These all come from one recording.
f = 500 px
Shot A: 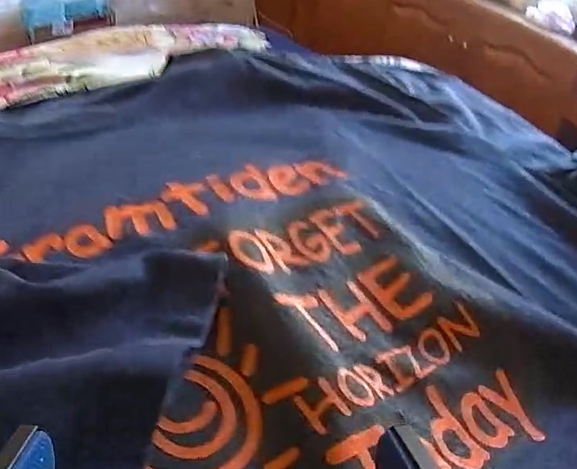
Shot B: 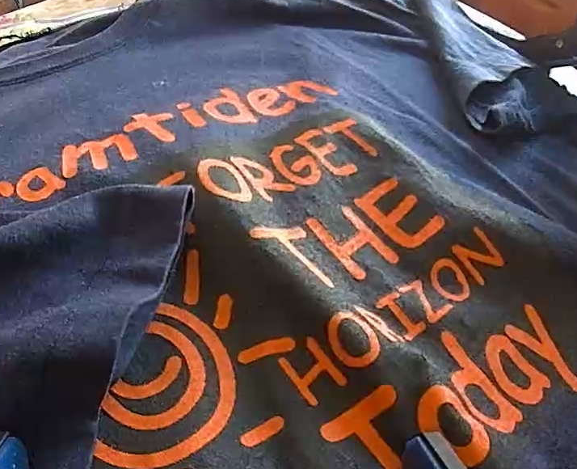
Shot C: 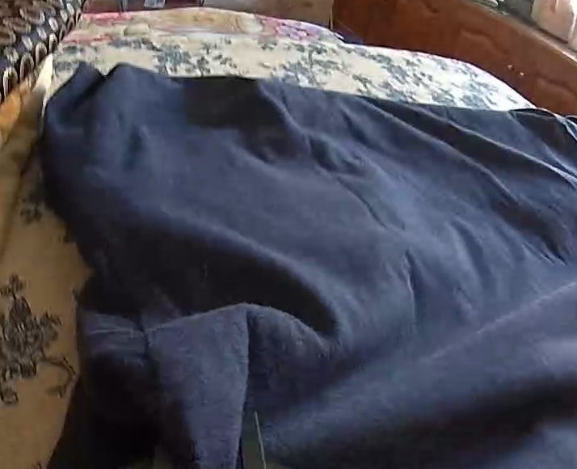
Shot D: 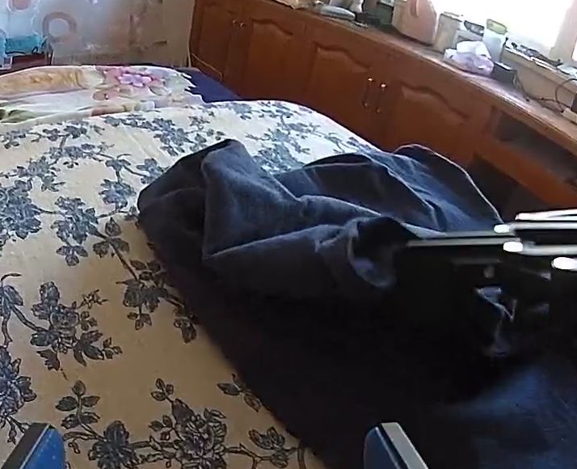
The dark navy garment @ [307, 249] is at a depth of 21.6 centimetres.
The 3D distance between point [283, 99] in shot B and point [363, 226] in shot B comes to 8.1 centimetres.
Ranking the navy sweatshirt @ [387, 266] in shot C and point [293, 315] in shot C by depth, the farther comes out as the navy sweatshirt @ [387, 266] in shot C.
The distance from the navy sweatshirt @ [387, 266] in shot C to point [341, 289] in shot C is 3.4 centimetres.
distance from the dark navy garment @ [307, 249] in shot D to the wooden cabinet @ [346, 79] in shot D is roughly 143.6 centimetres
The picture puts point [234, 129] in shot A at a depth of 28.1 centimetres.
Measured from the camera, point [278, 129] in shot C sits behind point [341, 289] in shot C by 9.1 centimetres.
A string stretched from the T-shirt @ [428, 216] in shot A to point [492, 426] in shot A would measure 11.8 centimetres.
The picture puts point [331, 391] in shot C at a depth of 14.6 centimetres.
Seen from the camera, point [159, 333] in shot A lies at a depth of 15.2 centimetres.
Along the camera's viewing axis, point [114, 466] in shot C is 11.7 centimetres out.
